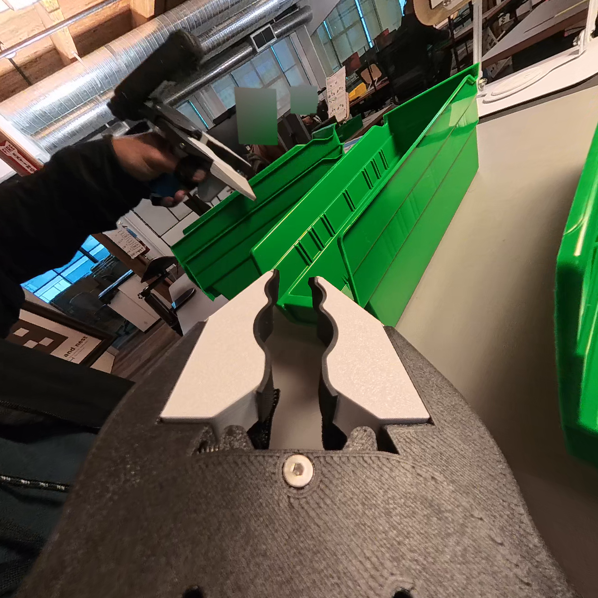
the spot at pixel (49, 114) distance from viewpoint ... 3.409 m
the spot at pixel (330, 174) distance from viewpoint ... 0.266 m
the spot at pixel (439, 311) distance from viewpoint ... 0.193 m
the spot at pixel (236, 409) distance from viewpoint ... 0.066 m
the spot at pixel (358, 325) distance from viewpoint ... 0.096 m
